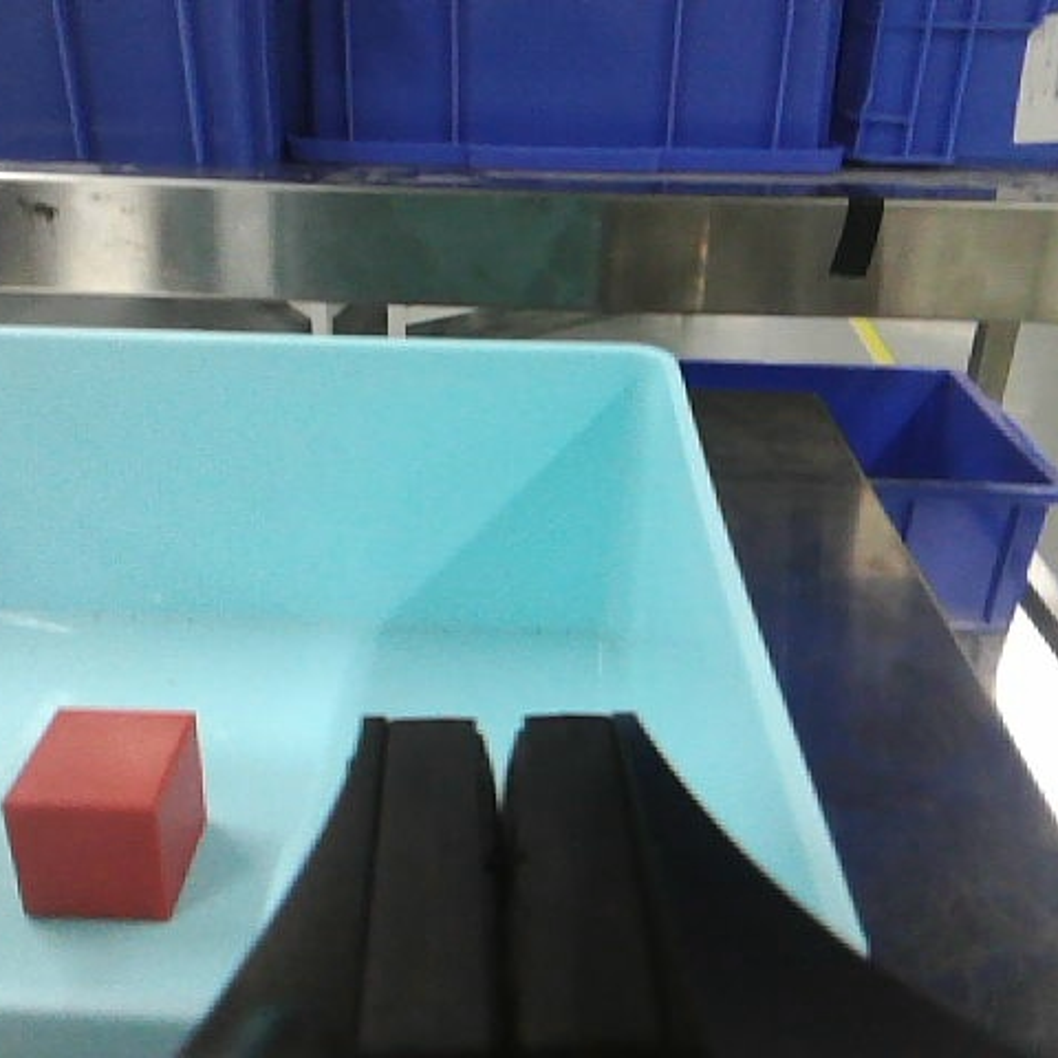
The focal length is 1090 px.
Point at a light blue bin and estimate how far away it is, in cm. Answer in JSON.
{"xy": [287, 538], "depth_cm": 36.1}
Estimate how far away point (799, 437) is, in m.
0.54
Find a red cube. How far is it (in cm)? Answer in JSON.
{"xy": [106, 810], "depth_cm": 23.9}
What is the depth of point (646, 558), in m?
0.32
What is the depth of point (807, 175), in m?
0.69
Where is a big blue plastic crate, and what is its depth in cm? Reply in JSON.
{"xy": [968, 490], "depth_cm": 106.1}
